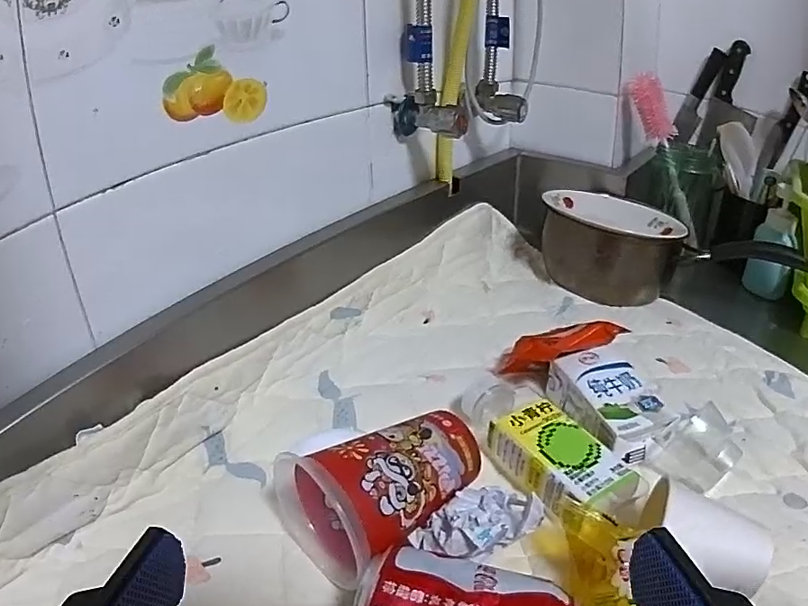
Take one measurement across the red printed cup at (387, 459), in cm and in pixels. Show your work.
True size ≈ 13.7 cm
Opposite edges: (295, 541), (444, 410)
Size in pixels = √((444 - 295)² + (541 - 410)²) = 198 px
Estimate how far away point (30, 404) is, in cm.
31.4
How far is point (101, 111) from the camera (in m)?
0.299
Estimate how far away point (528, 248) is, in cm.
73.6
